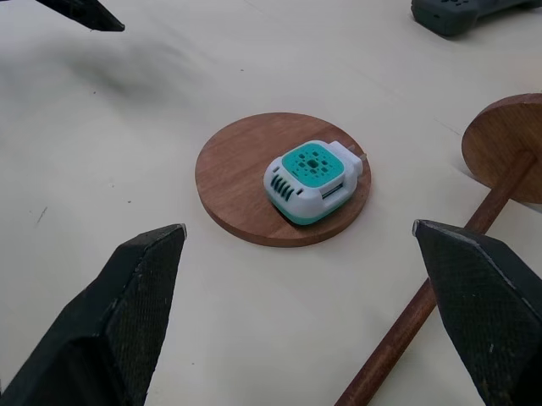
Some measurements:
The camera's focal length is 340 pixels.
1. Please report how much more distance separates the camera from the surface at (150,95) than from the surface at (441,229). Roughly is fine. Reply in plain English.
The depth gap between the surface at (441,229) and the farther surface at (150,95) is 26 centimetres.
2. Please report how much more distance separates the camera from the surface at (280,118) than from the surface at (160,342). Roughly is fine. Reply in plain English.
The depth gap between the surface at (160,342) and the farther surface at (280,118) is 23 centimetres.
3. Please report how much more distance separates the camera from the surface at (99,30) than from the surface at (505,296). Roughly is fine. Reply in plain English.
The depth gap between the surface at (505,296) and the farther surface at (99,30) is 22 centimetres.
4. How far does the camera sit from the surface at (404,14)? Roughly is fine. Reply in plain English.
The surface at (404,14) sits 49 centimetres from the camera.
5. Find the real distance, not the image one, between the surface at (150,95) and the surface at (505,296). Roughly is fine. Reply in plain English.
The Euclidean distance from the surface at (150,95) to the surface at (505,296) measures 35 centimetres.
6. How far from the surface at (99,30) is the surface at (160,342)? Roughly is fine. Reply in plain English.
Straight-line distance, the surface at (160,342) to the surface at (99,30): 30 centimetres.
